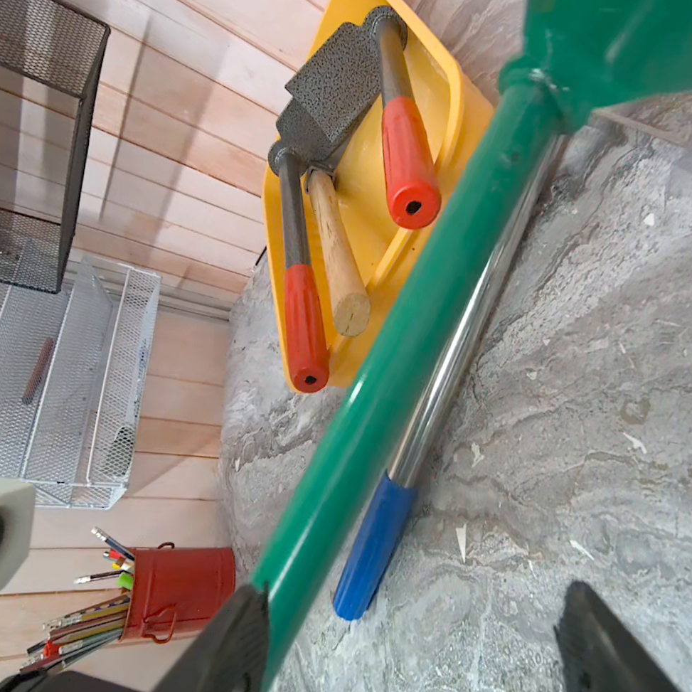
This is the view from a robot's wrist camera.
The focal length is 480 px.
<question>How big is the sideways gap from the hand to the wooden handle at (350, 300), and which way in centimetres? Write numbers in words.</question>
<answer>Left by four centimetres</answer>
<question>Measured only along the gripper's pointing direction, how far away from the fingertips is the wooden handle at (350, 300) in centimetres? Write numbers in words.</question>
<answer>Nineteen centimetres</answer>
